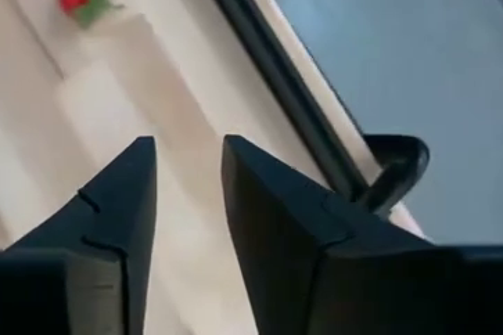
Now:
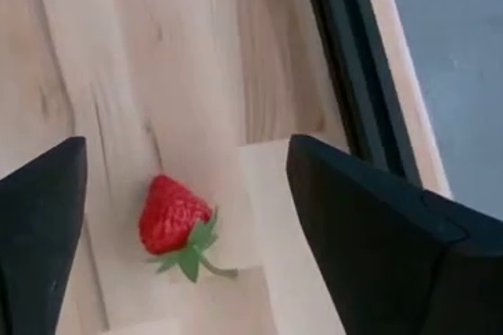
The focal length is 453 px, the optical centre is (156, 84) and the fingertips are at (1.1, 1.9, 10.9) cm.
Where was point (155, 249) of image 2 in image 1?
[70, 8]
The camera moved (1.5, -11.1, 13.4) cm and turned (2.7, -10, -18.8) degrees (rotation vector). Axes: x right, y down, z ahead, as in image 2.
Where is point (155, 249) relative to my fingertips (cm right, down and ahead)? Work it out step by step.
Same point in image 1: (70, 8)
Lens distortion: small
Corrected for the turn = (70, 8) rotated by (-2.7, 10, 18.8) degrees = (174, 20)
Disparity in y = 20 − 249 = -229 px
Pixels from centre = 20 − 84 = -64 px
Depth = (focal length × move down − pixels from centre × move ahead) ÷ disparity = (453 × (-11.1) − (-64) × 13.4) ÷ (-229) = (-5028.3 − (-857.6)) ÷ (-229) = -4170.7 ÷ (-229) = 18.2 cm
Right of the camera = (x − centre x) × depth ÷ focal length = (155 − 156) × 18.2 ÷ 453 = 0.0 cm
Down from the camera = (y − centre y) × depth ÷ focal length = (249 − 84) × 18.2 ÷ 453 = 6.6 cm
Offset = (right, down, depth) − fingertips = (0.0, 6.6, 18.2) − (1.1, 1.9, 10.9) = (-1.1, 4.7, 7.3) cm
Between the fingers? no
